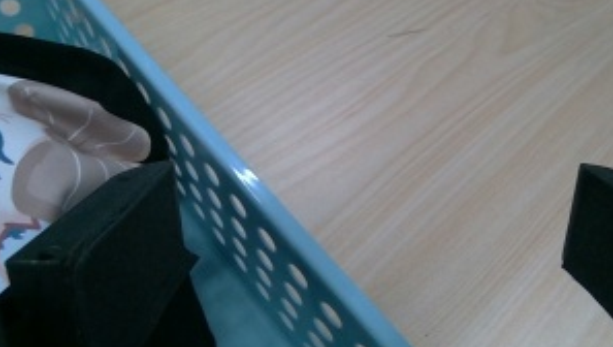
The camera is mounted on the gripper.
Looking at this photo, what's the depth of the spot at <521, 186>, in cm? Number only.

24.2

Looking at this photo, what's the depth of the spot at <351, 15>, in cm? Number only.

31.2

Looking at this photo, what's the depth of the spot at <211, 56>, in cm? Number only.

28.0

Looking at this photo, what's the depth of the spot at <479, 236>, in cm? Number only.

22.4

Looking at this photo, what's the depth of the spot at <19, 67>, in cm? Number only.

15.7

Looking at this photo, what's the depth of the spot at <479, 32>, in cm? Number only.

31.2

